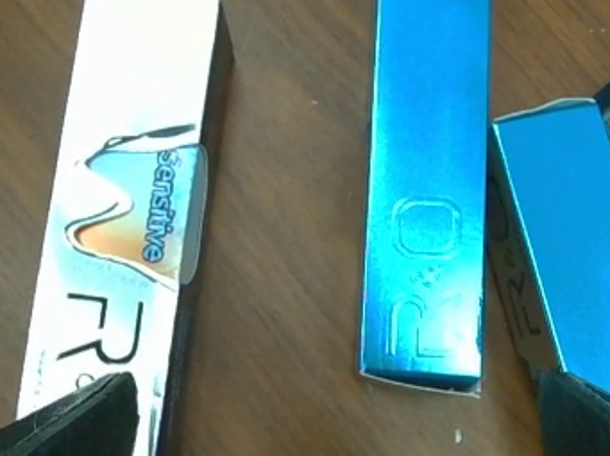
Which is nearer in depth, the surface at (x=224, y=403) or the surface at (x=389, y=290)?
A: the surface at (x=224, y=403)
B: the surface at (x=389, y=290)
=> B
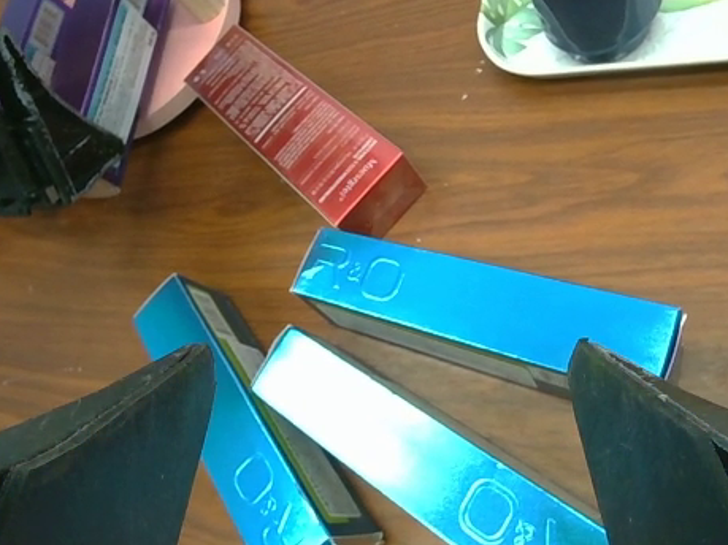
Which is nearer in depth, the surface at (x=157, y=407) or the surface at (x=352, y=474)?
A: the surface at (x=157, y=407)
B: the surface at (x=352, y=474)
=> A
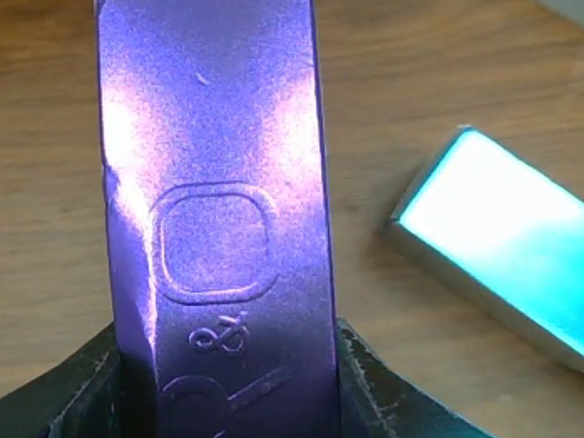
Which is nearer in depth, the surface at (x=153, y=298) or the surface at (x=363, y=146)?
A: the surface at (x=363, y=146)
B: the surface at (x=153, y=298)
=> B
